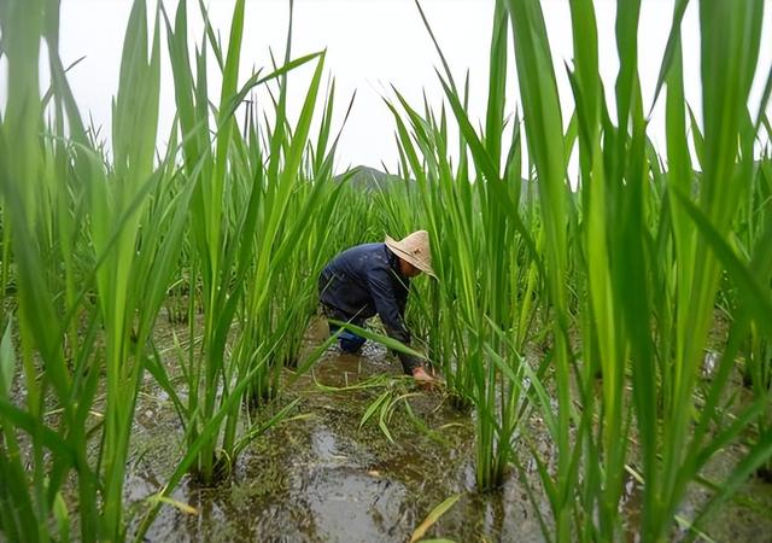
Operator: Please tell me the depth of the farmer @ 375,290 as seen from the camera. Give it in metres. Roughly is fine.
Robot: roughly 3.10 m
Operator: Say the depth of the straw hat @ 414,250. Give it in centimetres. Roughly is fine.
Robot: roughly 277 cm
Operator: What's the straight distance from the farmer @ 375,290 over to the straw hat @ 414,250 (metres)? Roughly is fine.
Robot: roughly 0.44 m
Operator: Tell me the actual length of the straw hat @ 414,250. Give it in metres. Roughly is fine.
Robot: roughly 0.32 m
